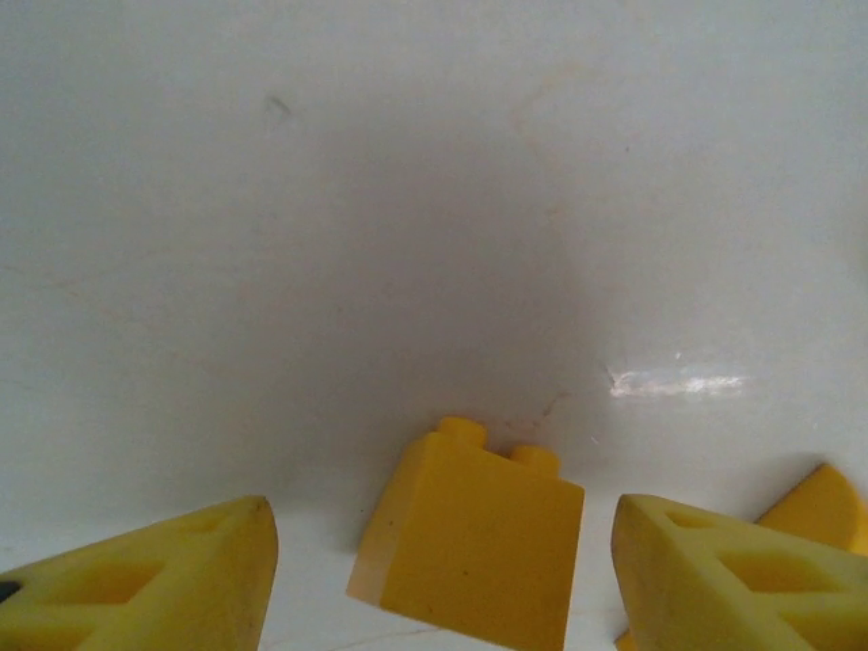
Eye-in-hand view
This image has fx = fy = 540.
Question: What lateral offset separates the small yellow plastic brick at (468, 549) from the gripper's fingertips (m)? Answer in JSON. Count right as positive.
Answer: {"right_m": 0.004}

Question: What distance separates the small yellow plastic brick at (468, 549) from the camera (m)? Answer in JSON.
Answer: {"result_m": 0.086}

